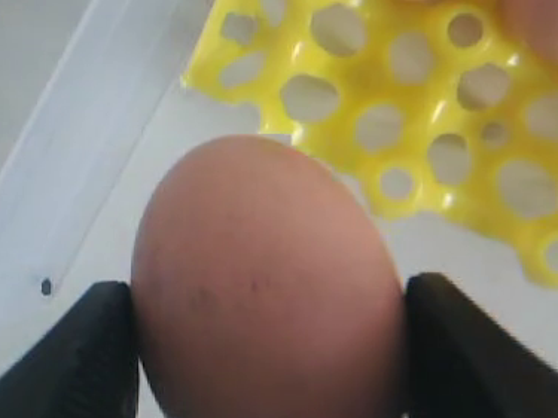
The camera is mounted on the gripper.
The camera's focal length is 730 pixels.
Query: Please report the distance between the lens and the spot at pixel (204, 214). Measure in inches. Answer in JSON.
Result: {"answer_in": 4.2}
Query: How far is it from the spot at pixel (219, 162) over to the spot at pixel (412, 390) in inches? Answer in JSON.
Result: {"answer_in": 1.8}
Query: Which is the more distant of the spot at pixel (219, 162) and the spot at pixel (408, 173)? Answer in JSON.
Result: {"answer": "spot at pixel (408, 173)"}
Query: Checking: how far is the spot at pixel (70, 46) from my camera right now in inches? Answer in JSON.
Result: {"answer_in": 10.7}
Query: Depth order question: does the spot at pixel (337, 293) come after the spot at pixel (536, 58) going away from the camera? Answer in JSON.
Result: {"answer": false}
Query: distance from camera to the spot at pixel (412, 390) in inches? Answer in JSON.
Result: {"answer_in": 4.6}
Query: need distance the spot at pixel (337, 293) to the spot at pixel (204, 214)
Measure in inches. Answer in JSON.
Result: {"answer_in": 0.9}
